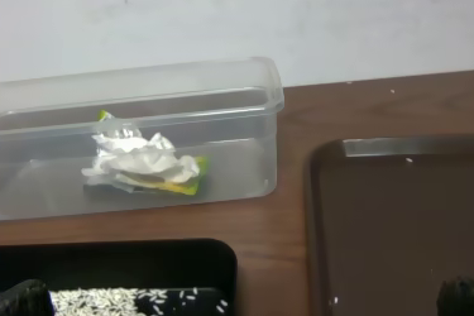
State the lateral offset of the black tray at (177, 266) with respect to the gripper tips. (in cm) Left: 5 centimeters.
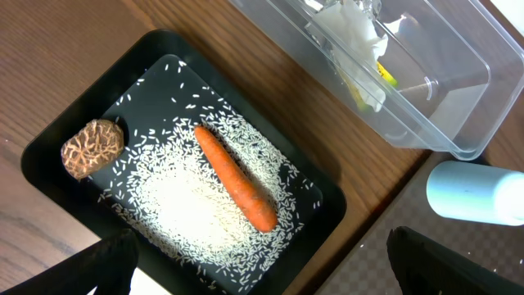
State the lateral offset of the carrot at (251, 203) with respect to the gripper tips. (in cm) Left: 1 centimeter.
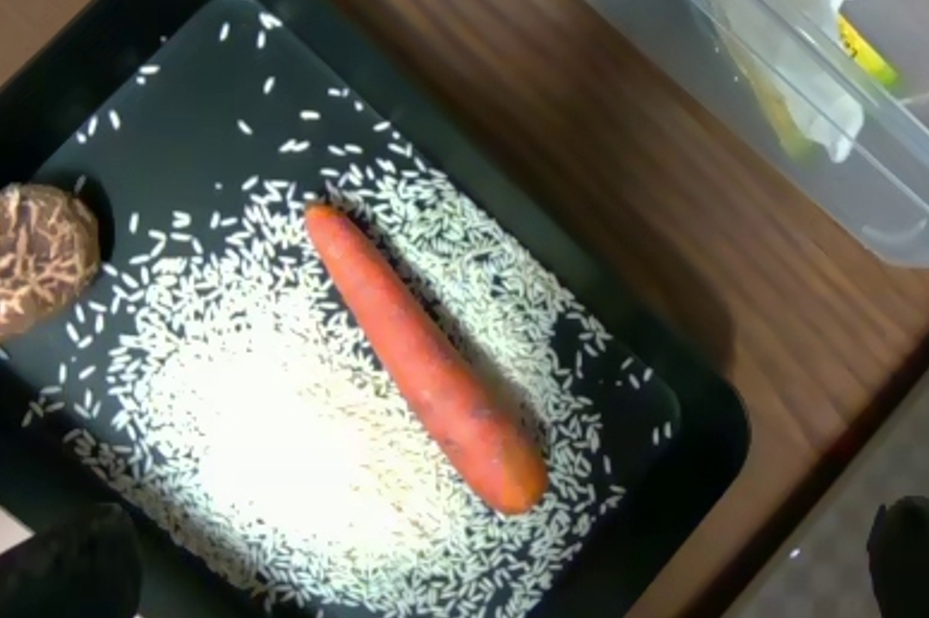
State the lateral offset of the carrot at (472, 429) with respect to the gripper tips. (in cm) Left: 1 centimeter.
